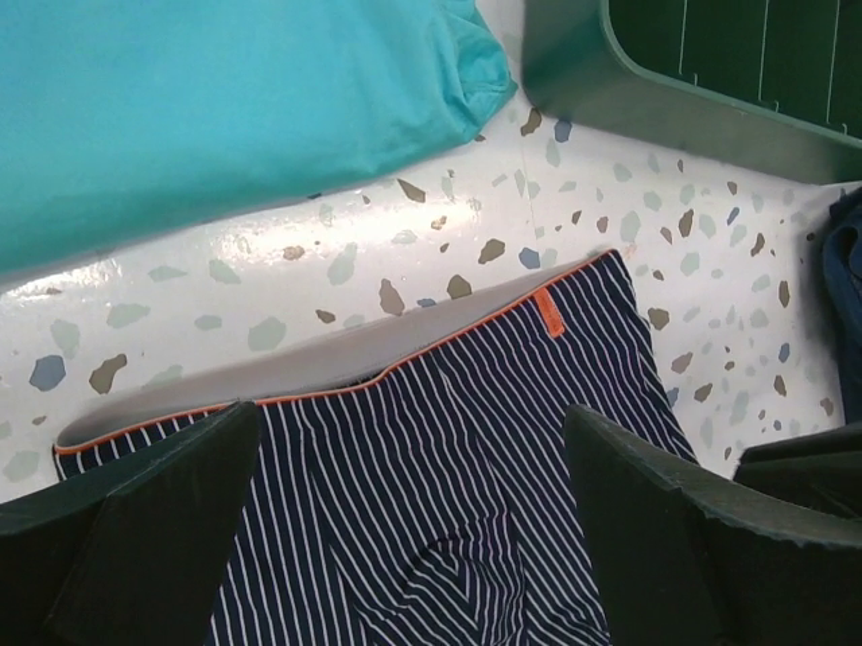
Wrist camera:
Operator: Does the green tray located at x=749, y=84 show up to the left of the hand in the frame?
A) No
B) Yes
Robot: A) No
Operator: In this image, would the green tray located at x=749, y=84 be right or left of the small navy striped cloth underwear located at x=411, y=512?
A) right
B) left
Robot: A) right
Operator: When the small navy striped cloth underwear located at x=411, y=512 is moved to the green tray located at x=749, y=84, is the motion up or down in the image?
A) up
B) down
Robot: A) up
